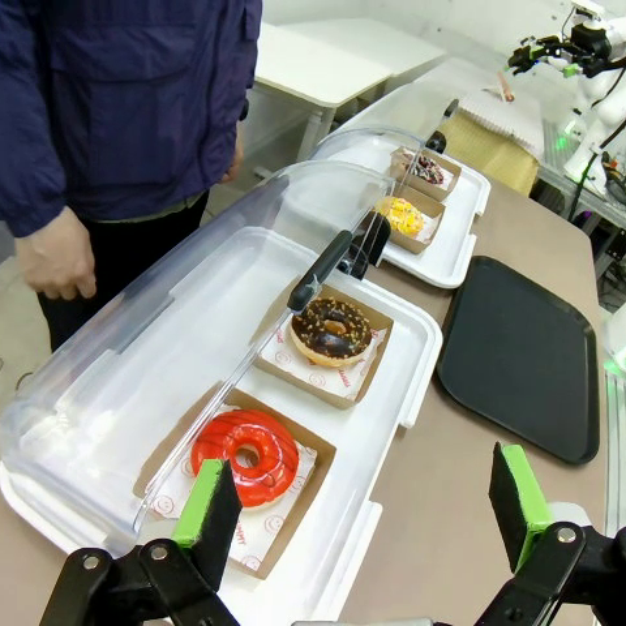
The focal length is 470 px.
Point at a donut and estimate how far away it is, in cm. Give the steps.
Position in the image: (247, 433)
Edges: (205, 427), (290, 483)
Size in the image = √((290 − 205)² + (483 − 427)²) = 102 px
Real size ≈ 8.8 cm
Distance from the camera = focal length × real size / size in the image = 470 × 8.8 / 102 = 40.5 cm
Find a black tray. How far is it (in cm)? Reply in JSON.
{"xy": [517, 364], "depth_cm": 62.8}
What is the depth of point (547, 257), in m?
0.872
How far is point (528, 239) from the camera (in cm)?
90.1
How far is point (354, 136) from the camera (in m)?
0.617
